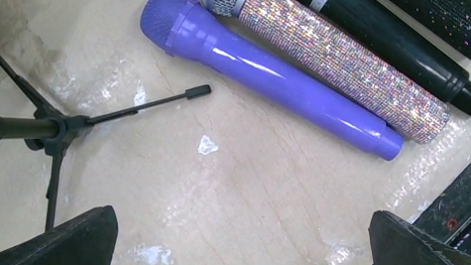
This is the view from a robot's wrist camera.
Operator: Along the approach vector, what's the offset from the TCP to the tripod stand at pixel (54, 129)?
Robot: ~0.145 m.
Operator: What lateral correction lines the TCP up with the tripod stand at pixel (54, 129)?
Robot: Left: 0.152 m.
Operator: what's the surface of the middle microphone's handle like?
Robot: covered in sparkly, rhinestone-like dots
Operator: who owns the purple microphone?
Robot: i can't tell who owns it from the photo.
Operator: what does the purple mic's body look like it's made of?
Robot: shiny plastic, it seems
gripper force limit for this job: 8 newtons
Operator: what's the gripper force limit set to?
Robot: 8 newtons
